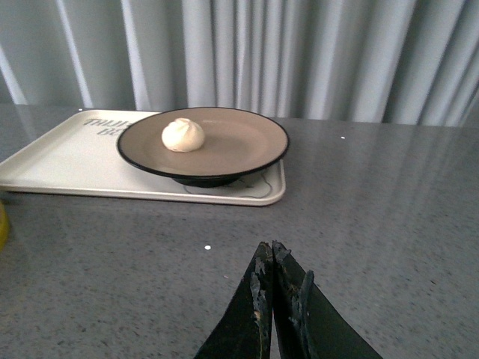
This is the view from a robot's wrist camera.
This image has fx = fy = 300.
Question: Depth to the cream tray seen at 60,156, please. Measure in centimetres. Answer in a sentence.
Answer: The cream tray seen at 60,156 has a depth from the camera of 45.4 cm.

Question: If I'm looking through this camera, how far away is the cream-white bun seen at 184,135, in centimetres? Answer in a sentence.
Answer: Looking through the camera, the cream-white bun seen at 184,135 is about 40.2 cm away.

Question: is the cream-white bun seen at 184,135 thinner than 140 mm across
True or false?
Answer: true

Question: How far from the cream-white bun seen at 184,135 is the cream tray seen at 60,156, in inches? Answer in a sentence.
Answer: The segment joining the cream tray seen at 60,156 and the cream-white bun seen at 184,135 has a length of 8.2 in.

